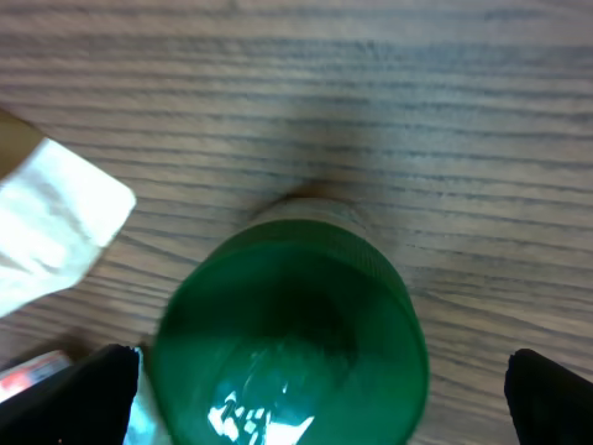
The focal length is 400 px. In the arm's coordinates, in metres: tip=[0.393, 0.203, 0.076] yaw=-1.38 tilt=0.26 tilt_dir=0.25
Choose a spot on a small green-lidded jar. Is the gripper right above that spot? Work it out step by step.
Small green-lidded jar: pixel (289, 359)
Going straight down, the gripper lands at: (321, 368)
Gap right in the image ≈ -0.006 m
Gap up in the image ≈ 0.005 m
Image right, in the arm's axes = (cos(yaw), sin(yaw)) = (cos(-1.38), sin(-1.38)) = (0.190, -0.982)
Image up, in the arm's axes = (-sin(yaw), cos(yaw)) = (0.982, 0.190)
Move = gap right * image right + gap up * image up = -0.006 * (0.190, -0.982) + 0.005 * (0.982, 0.190) = (0.004, 0.007) m
New position = tip + move = (0.393, 0.203) + (0.004, 0.007) = (0.397, 0.210) m
Length of the move = sqrt(0.004^2 + 0.007^2) = 0.008 m
Lined up (within 0.02 m)? 0.008 < 0.02, so yes
